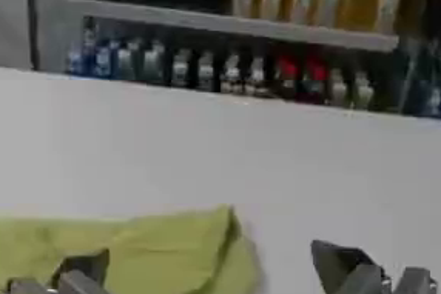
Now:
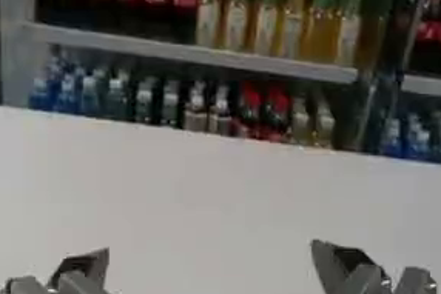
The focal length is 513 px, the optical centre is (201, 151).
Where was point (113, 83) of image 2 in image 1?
[148, 56]
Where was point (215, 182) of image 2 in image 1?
[264, 146]
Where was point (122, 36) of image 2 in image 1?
[157, 7]
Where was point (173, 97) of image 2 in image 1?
[208, 69]
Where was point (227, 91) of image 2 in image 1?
[263, 62]
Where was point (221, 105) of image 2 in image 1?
[257, 76]
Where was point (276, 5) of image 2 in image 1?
out of view
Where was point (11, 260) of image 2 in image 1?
[71, 221]
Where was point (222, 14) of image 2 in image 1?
out of view
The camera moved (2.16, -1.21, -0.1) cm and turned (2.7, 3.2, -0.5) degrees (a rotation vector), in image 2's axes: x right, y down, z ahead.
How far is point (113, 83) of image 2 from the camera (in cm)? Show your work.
Same point in image 1: (148, 56)
Lens distortion: small
Corrected for the turn = (148, 56) rotated by (-2.7, -3.2, 0.5) degrees = (120, 80)
Parallax in x = 120 - 113 = 7 px, too small to triangulate
Depth ≈ 139.0 cm
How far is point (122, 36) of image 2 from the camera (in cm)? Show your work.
Same point in image 1: (157, 7)
Lens distortion: small
Corrected for the turn = (157, 7) rotated by (-2.7, -3.2, 0.5) degrees = (130, 31)
Parallax in x = 130 - 122 = 8 px, too small to triangulate
Depth ≈ 130.4 cm
